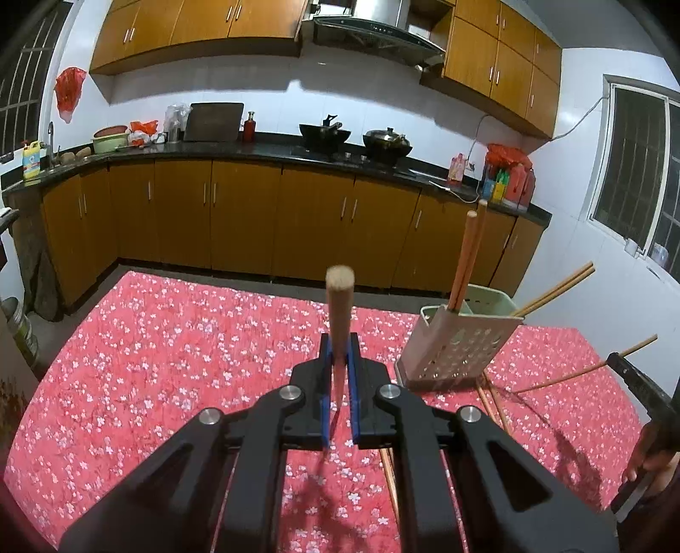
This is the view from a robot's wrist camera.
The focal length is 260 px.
Give the depth of the surface at [186, 237] relative to the camera. A rough figure will do.

Its depth is about 133cm.

What's the length of the vector from the surface at [186, 237] to the surface at [132, 351]? A rough figure will do.

127cm or so.

How far is the surface at [430, 402] from where the picture was taken? A rough figure will do.

Depth: 31cm.

Which is at a greater distance from the camera, the surface at [304, 222] or the surface at [344, 480]?

I'd go with the surface at [304, 222].

Camera distance of the surface at [489, 309]? A rough figure will do.

About 32cm from the camera.

how far away is the surface at [153, 129] from the camera in this shot
A rough figure will do.

About 133cm.

What's the z-distance of the surface at [132, 351] from the camera? A rough figure will do.

The surface at [132, 351] sits about 26cm away.

In three-dimensional space, how far apart are the surface at [344, 480] and the surface at [430, 402]? A rough figure will do.

My estimate is 16cm.

